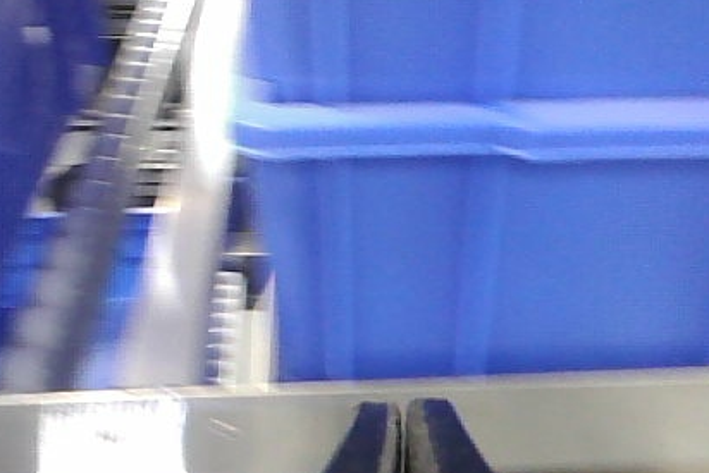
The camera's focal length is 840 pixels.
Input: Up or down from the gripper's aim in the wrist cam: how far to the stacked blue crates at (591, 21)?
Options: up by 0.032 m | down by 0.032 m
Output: up by 0.032 m
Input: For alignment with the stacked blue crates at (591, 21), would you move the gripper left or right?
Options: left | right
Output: right
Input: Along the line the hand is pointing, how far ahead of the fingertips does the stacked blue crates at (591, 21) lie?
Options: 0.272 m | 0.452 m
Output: 0.272 m
